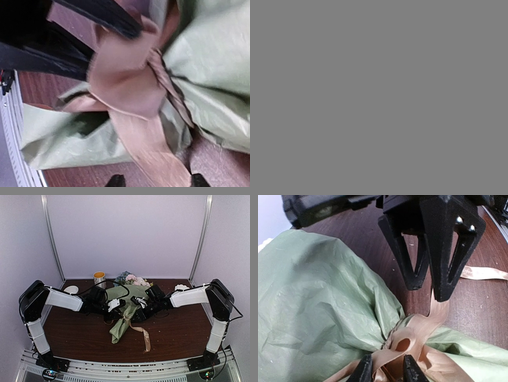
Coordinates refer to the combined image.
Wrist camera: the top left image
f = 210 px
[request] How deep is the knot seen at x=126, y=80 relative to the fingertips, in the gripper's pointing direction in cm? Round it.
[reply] 3
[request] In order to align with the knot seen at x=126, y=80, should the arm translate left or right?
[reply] left
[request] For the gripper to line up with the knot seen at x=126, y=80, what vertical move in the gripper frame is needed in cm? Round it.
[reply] up by 4
